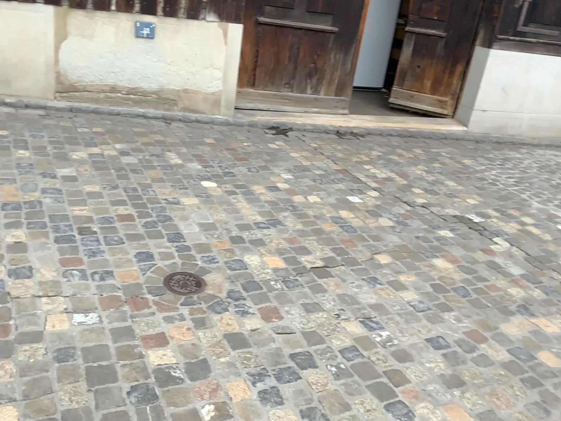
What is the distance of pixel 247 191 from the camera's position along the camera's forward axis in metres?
3.60

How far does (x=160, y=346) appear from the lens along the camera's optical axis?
2.12 meters

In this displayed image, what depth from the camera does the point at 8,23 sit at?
13.6 ft

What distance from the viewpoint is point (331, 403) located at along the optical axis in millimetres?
1996

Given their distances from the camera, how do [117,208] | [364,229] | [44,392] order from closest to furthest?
[44,392], [117,208], [364,229]

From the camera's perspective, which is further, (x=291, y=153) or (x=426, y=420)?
(x=291, y=153)

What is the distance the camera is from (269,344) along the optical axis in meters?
2.24

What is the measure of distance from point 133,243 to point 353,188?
1.73m

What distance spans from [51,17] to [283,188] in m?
2.21

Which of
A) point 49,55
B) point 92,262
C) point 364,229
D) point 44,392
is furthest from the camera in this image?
point 49,55

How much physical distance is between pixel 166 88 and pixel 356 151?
1.67 meters

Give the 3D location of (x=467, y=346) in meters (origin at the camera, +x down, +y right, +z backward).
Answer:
(0.56, 0.77, -2.41)

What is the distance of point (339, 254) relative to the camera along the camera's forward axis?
3.02 meters

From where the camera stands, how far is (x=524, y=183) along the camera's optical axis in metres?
4.75

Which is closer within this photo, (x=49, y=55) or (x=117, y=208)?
(x=117, y=208)

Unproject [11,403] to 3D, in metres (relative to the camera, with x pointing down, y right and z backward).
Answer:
(0.59, -0.83, -1.76)

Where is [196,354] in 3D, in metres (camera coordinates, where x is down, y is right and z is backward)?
(0.53, -0.31, -2.11)

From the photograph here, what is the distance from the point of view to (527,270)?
10.4 ft

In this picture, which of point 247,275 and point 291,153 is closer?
point 247,275

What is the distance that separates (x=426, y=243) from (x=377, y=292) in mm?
726

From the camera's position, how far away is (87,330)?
2126 millimetres

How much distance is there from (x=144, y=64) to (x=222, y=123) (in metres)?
0.79

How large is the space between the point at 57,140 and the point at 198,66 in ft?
4.73
